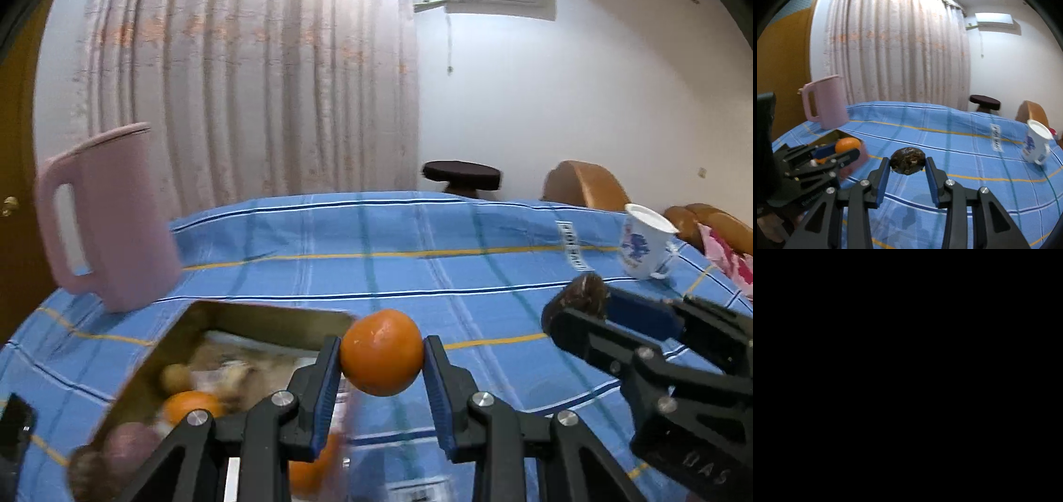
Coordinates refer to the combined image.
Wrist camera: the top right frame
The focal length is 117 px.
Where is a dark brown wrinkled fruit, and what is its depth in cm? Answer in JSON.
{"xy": [907, 162], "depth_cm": 11.1}
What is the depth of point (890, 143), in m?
0.314
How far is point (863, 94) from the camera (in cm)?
104.6
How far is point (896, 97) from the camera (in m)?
1.329
